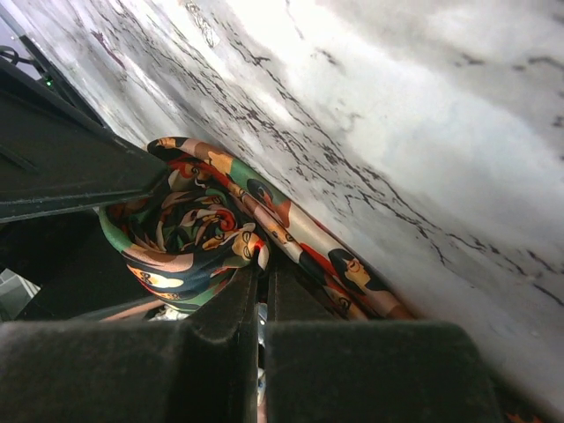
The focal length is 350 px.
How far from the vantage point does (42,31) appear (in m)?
0.299

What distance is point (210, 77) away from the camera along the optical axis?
0.311 ft

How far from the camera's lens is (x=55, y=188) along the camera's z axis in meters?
0.101

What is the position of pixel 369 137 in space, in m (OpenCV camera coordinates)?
(0.015, -0.013, 0.060)

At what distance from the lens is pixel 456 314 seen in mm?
76

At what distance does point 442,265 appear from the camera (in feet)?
0.223

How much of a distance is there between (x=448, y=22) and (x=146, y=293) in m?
0.172

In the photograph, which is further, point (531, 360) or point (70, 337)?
point (531, 360)

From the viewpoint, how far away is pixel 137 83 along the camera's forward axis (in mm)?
162

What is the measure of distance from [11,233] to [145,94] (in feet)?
0.297

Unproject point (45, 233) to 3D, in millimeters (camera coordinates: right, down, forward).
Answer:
(-123, 11, 177)

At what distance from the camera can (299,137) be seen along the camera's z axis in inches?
3.10

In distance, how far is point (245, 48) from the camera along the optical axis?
0.072 m

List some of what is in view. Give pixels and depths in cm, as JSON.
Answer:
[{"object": "roll", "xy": [181, 233], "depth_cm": 13.4}, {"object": "loose length", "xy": [308, 251], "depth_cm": 11.0}]

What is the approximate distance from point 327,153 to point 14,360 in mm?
61

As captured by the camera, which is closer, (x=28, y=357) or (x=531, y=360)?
(x=28, y=357)

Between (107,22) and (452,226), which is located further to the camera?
(107,22)

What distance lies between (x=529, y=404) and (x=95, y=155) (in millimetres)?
134
